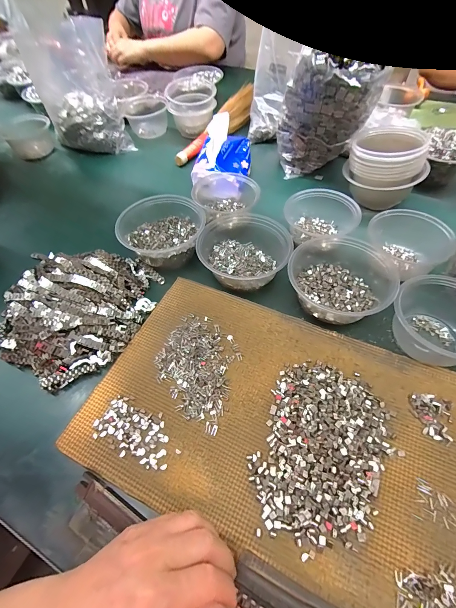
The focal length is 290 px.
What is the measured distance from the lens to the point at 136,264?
1.545ft

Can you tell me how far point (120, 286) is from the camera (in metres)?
0.42

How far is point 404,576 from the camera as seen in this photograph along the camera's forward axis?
0.800 ft

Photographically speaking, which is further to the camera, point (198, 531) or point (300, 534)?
point (300, 534)

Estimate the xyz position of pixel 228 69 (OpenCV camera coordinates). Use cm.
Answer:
(0.2, -81.9, 102.1)

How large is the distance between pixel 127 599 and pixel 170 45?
1182 millimetres

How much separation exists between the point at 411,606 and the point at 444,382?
0.21m

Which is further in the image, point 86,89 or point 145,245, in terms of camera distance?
point 86,89

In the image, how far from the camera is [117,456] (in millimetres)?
306

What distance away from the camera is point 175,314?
1.362ft

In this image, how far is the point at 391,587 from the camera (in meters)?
0.24

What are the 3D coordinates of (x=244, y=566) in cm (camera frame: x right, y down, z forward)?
(1.4, 22.4, 24.9)

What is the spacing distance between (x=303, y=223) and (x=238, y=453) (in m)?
0.38

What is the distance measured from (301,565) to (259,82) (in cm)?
82.8

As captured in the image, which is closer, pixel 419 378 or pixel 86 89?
pixel 419 378

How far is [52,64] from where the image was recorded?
0.62m

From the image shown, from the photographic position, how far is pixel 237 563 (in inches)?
9.88

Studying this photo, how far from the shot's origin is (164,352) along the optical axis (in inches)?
14.61

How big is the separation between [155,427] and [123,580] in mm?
136

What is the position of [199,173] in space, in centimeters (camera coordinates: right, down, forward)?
(-5.3, -24.2, 54.2)

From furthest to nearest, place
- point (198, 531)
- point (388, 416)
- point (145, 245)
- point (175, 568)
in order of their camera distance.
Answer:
point (145, 245), point (388, 416), point (198, 531), point (175, 568)

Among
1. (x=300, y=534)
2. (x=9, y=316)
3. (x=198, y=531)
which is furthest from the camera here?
(x=9, y=316)

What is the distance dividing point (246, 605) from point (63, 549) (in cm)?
17.2
